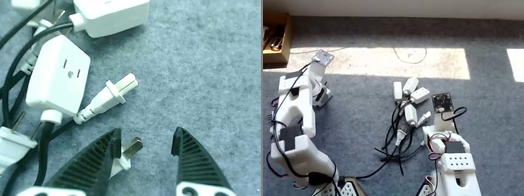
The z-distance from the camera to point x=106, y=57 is 14.6 cm.
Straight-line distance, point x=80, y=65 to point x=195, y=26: 10.0 cm.
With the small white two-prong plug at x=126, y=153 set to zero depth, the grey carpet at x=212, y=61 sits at 3.1 cm.
